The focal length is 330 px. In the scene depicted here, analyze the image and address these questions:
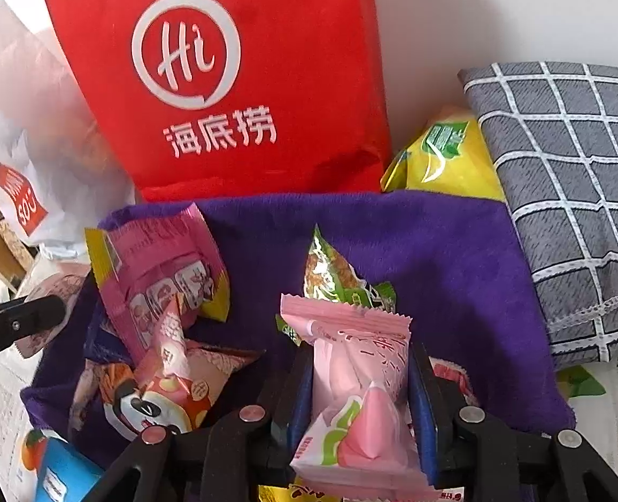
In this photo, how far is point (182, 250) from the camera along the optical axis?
20.4 cm

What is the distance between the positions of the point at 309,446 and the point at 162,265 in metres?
0.152

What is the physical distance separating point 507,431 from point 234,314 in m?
0.186

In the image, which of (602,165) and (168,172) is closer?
(602,165)

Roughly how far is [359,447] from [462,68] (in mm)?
291

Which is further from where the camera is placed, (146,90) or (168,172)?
(168,172)

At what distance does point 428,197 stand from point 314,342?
13.7 centimetres

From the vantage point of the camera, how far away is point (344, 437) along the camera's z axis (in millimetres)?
75

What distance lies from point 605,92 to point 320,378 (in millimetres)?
298

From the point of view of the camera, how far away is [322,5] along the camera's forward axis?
14.1cm

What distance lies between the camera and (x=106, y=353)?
0.165 m

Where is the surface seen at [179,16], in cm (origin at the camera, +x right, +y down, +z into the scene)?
(-8.5, -14.1, 15.2)

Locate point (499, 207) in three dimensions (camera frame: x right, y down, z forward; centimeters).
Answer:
(11.6, -2.9, 17.9)

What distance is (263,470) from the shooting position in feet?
0.215

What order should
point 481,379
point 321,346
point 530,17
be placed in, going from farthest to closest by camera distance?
1. point 530,17
2. point 481,379
3. point 321,346

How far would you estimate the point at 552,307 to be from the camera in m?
0.132

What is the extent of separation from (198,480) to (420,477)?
58 mm

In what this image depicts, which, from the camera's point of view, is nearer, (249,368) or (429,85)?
(249,368)

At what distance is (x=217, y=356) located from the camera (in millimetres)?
159

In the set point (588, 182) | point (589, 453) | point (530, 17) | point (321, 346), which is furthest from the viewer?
point (530, 17)

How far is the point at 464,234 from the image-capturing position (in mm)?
184

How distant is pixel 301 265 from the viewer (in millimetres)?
229

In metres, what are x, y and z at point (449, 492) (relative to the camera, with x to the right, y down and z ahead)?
(0.055, 0.103, 0.103)
